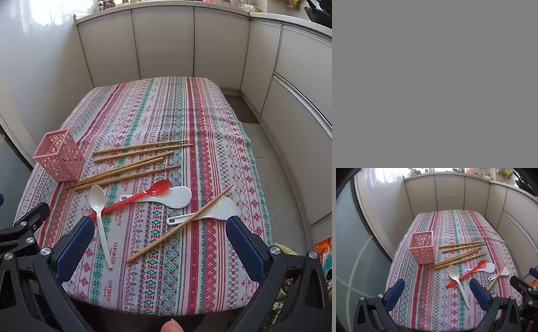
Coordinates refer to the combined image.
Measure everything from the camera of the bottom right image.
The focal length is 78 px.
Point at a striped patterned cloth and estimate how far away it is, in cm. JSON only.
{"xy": [449, 228], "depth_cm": 44.8}
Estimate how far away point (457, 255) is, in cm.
31.1
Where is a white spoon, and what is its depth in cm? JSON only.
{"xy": [454, 272], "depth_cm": 26.3}
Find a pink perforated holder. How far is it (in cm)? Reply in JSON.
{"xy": [423, 248], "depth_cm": 22.8}
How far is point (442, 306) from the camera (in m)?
0.21
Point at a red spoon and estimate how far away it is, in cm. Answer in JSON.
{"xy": [469, 272], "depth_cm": 26.2}
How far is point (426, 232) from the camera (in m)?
0.26
